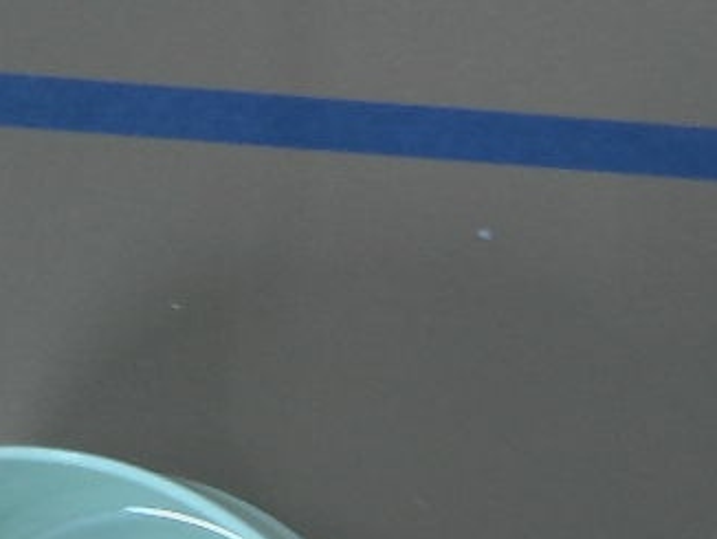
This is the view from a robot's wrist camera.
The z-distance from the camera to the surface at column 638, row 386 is 22.6 centimeters.
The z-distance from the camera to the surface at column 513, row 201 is 23.1 centimeters.
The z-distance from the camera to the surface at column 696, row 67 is 23.3 centimeters.
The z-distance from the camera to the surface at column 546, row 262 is 22.9 centimeters.
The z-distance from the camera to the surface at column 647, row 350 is 22.6 centimeters.
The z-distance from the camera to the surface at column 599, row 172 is 23.0 centimeters.
